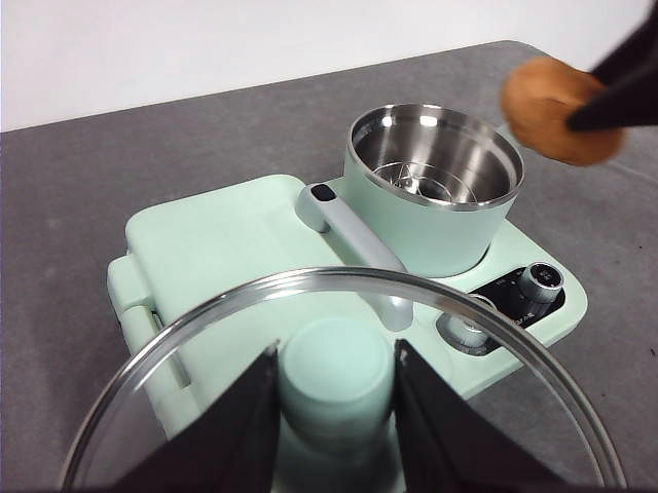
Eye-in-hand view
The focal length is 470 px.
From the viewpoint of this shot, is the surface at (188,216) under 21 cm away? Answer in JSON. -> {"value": false}
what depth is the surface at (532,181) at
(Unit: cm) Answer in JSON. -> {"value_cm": 64.8}
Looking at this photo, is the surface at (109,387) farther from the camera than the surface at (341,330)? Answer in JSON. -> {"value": true}
